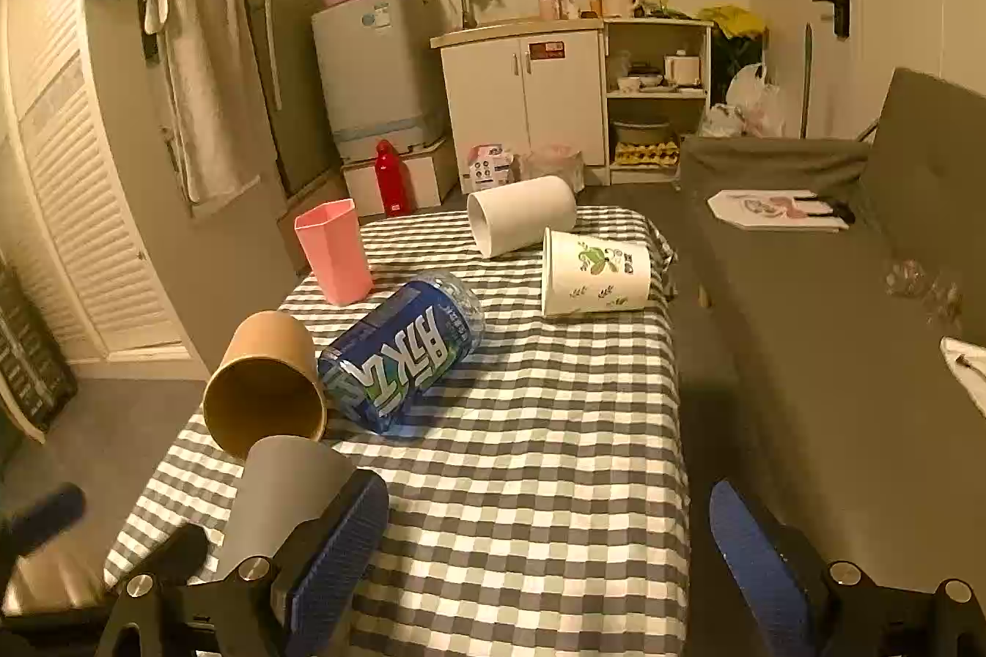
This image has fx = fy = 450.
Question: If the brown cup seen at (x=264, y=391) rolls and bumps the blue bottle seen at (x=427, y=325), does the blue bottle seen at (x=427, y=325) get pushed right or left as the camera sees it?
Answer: right

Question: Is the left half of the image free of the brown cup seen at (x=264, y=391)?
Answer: no

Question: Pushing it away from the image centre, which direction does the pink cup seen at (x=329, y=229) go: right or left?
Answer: left

